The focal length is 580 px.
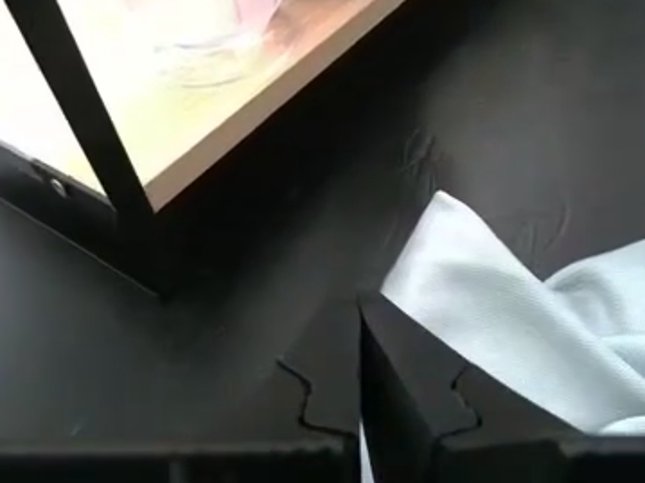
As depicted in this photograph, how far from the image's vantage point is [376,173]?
22.7cm

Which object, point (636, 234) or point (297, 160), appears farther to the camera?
point (297, 160)

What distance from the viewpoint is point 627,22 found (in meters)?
0.292

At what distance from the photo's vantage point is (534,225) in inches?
7.77

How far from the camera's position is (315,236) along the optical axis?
0.683 feet

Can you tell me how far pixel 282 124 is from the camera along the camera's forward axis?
0.258 m

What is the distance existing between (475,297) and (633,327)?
4.3cm

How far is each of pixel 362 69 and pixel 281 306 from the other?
0.474ft

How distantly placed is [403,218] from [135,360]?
0.334 ft

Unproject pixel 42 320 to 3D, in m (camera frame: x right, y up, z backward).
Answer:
(-0.097, -0.027, -0.199)

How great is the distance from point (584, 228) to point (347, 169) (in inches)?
3.47

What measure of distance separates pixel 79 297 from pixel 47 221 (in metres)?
0.048

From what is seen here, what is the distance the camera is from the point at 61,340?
7.55 inches

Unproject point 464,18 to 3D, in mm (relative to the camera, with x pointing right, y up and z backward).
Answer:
(76, 120, -309)

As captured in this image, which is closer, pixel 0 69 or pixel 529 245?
pixel 529 245

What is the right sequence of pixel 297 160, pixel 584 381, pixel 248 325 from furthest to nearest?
pixel 297 160 > pixel 248 325 > pixel 584 381

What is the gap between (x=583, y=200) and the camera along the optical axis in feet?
0.661

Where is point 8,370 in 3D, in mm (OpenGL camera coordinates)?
(-102, -42, -186)

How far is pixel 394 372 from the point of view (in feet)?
0.245

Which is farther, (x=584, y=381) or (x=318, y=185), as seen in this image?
(x=318, y=185)

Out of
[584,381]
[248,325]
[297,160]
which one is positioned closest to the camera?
[584,381]

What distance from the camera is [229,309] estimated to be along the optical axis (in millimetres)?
192

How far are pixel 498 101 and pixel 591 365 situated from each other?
139 millimetres
